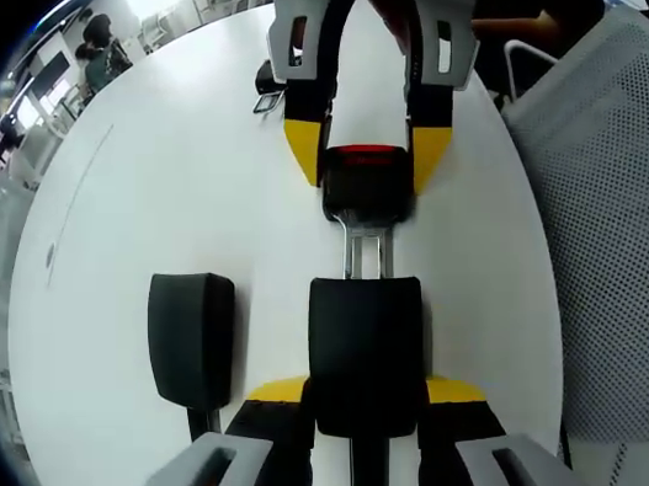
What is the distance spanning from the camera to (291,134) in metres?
0.134

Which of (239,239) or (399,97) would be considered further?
(399,97)

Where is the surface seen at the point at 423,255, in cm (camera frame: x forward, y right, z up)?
(13.9, 5.5, -0.7)

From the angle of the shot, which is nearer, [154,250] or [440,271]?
[440,271]

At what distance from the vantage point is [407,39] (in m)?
0.107

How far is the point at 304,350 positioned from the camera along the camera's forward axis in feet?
0.427

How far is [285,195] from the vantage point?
0.170 meters

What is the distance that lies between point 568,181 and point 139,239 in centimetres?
34.5

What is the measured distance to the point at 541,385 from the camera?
0.094 meters

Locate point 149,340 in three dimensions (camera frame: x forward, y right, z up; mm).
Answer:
(117, -103, -53)

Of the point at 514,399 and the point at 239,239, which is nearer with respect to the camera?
the point at 514,399

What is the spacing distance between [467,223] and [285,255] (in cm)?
11.2

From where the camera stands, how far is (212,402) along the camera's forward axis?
0.109m

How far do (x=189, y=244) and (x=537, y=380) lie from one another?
243 millimetres

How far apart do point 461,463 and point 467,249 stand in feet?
0.396

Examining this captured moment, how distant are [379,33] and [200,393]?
0.411 meters

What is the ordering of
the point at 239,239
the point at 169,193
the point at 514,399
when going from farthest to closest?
the point at 169,193, the point at 239,239, the point at 514,399

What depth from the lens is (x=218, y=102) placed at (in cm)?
23.8

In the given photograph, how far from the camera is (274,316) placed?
0.140m

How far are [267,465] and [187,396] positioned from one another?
91 mm

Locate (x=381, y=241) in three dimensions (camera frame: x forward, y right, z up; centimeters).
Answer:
(14.6, 3.2, 0.1)

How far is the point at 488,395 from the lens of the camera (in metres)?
0.102

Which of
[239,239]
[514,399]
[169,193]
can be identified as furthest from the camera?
[169,193]
